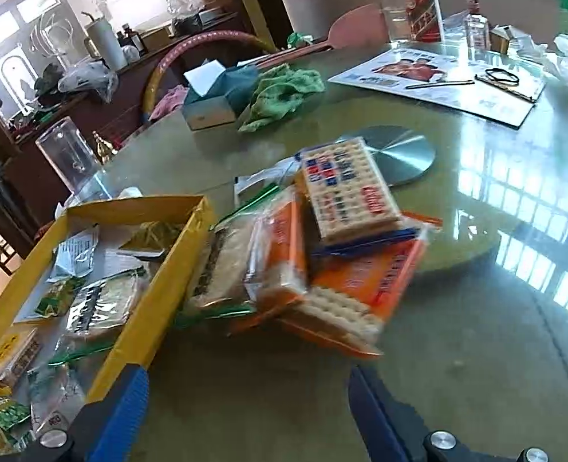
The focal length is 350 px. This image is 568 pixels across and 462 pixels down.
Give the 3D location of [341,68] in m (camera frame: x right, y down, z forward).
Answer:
(0.110, -0.300, 0.595)

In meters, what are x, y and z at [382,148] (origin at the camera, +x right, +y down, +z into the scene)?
(0.108, -0.091, 0.369)

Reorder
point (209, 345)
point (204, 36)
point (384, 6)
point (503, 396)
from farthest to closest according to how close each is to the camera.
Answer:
point (204, 36) > point (384, 6) > point (209, 345) > point (503, 396)

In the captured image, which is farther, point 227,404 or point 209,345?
point 209,345

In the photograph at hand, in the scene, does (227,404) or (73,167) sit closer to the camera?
(227,404)

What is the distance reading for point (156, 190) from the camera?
44.0cm

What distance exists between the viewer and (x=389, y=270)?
0.222 metres

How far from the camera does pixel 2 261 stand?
2066 millimetres

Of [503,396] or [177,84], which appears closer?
[503,396]

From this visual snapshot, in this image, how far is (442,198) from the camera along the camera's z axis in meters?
0.297

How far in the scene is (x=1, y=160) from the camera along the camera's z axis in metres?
1.054

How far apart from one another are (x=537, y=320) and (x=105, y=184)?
578 millimetres

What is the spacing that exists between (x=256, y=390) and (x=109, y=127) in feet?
4.451

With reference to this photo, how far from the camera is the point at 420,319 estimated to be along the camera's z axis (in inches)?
9.45

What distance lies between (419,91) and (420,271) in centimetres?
32.3

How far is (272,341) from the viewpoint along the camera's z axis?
261 mm

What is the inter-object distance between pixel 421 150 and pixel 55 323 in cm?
40.9

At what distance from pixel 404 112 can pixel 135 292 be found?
14.81 inches

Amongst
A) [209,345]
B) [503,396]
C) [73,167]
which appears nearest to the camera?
[503,396]

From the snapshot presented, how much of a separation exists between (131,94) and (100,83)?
0.486 ft

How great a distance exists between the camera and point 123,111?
1296mm

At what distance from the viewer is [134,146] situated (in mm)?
593

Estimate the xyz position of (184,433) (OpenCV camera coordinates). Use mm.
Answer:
(-71, 146, 219)
